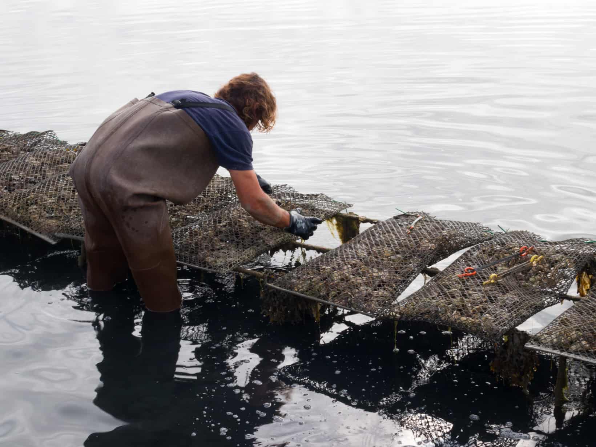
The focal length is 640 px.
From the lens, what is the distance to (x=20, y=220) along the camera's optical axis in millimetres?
6305

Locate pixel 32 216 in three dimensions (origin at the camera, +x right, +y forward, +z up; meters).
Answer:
(-2.60, 6.25, 0.07)

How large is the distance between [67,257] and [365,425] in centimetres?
391

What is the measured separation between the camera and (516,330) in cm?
406

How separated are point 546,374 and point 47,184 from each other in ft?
17.0

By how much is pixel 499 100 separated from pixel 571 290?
26.7ft

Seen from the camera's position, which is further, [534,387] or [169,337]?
[169,337]

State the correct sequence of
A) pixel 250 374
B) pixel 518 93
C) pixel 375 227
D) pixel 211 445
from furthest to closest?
pixel 518 93 → pixel 375 227 → pixel 250 374 → pixel 211 445

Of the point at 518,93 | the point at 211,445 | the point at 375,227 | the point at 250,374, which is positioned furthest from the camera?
the point at 518,93

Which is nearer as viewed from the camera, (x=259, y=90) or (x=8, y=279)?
(x=259, y=90)

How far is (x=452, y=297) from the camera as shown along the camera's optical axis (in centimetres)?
439

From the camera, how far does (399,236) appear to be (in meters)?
5.21

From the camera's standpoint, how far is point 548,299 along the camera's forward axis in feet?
14.3

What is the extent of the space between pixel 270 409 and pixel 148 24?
104ft

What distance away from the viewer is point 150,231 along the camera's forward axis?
460cm

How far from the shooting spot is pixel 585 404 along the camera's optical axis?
3.86m

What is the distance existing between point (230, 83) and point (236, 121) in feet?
1.13

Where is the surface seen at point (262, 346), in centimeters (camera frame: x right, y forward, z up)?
(-27, 475, -92)

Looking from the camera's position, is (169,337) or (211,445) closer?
(211,445)

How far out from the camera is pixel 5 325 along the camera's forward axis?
5.10 metres

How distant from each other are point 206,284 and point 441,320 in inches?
92.9

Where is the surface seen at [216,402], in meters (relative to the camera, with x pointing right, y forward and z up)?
(-0.53, 4.10, -1.15)

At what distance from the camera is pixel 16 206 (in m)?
6.43
